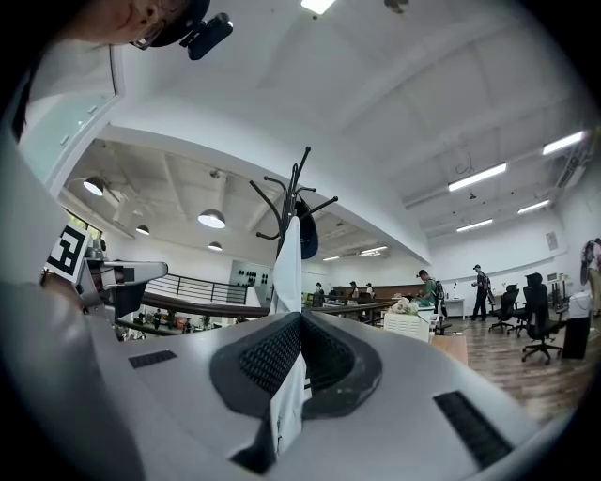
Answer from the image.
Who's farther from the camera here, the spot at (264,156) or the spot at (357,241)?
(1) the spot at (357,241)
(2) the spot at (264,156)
1
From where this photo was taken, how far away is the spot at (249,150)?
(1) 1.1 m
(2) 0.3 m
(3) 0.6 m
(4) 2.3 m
1
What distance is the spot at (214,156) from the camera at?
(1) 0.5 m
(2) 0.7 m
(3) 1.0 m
3
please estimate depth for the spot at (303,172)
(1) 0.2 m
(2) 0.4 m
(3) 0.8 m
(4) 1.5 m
4
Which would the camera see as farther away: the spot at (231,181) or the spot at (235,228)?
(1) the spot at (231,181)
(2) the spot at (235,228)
2
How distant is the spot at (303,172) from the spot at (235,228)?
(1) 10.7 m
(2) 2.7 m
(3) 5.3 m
3
